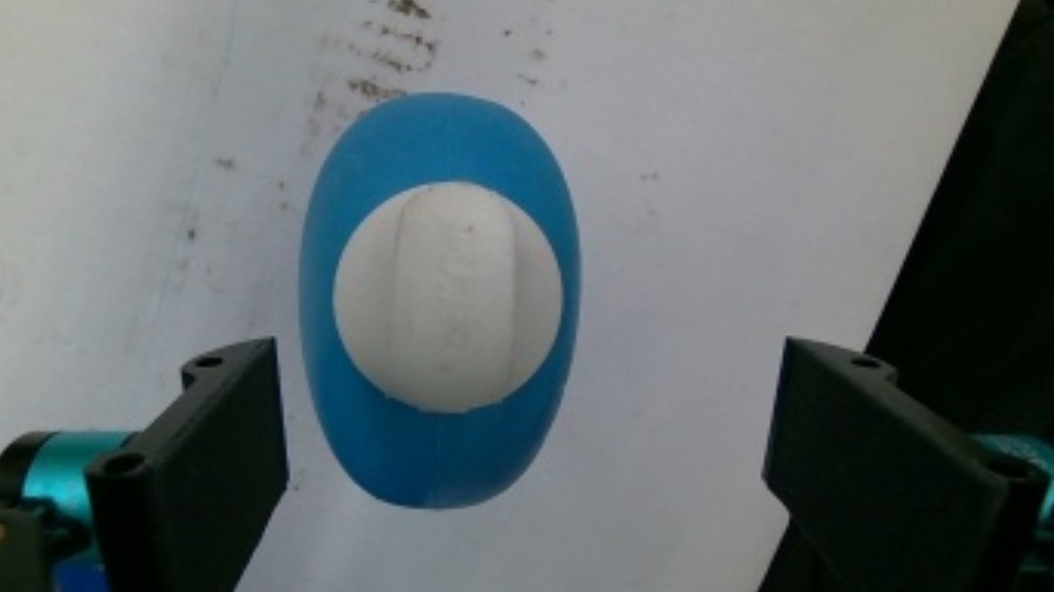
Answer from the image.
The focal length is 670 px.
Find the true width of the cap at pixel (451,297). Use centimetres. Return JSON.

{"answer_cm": 3.2}

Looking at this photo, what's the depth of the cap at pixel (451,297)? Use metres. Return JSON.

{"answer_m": 0.088}

